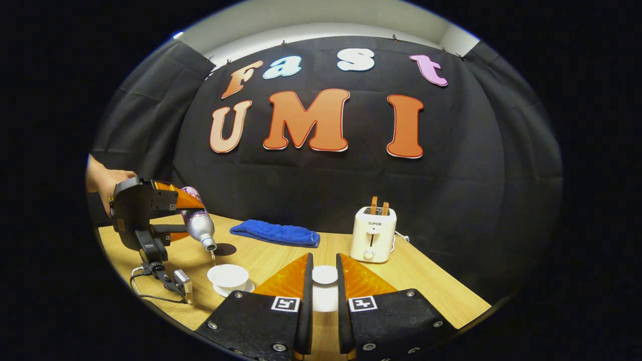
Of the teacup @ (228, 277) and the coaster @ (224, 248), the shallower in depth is the teacup.
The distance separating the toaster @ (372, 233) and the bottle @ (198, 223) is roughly 408mm.
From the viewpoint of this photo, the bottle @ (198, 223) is 241mm away.
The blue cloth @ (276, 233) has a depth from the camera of 583mm.
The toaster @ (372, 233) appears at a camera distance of 383mm.
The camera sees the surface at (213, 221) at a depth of 676mm.
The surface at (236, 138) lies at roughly 719mm from the camera.
